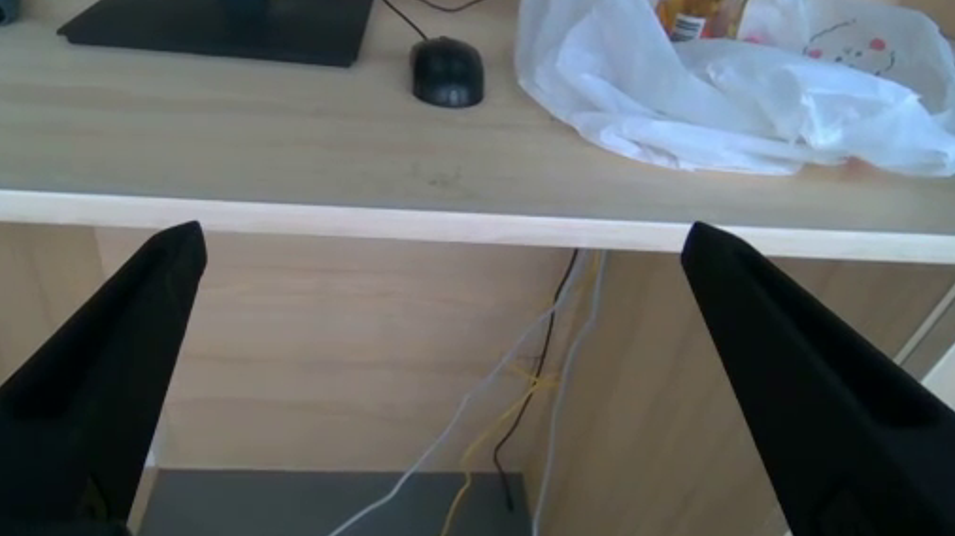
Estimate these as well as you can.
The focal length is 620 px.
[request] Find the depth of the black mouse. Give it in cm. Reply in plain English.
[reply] The camera depth at the black mouse is 41 centimeters.
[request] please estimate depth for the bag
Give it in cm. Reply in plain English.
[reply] Seen from the camera, the bag lies at a depth of 30 centimeters.
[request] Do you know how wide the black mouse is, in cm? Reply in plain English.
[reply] The width across the black mouse works out to 5 centimeters.
